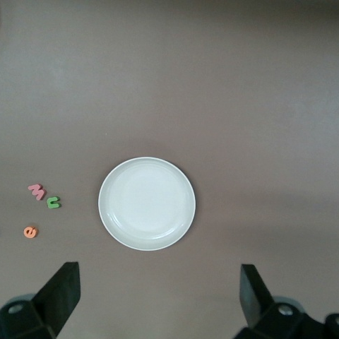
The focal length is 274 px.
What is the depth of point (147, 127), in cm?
56.0
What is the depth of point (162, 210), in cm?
58.1
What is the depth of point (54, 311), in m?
0.12
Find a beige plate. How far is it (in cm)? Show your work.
Pixel: (147, 203)
Edge pixels: (98, 203), (195, 203)
Apparent size = 195 - 98 = 97 px
Actual size ~ 20.1 cm
Depth = focal length * actual size / apparent size = 274 * 20.1 / 97 = 56.8 cm
